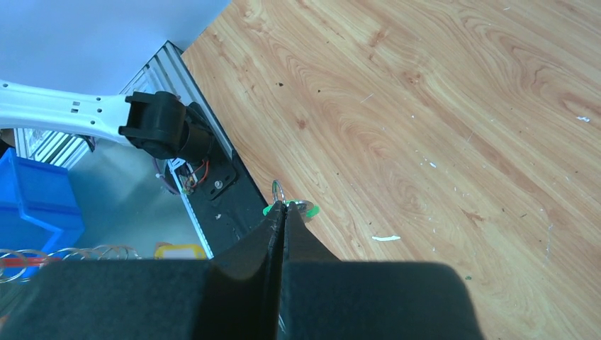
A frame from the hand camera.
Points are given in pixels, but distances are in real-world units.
What is the Euclidean distance between point (549, 87) and point (272, 13)?
roughly 0.445 meters
At what distance from the camera does point (553, 263) appear?
roughly 0.299 meters
Could you estimate how far point (383, 83) is from the camera?
roughly 0.429 meters
Find the distance between point (139, 62) and the camera.
roughly 0.691 meters
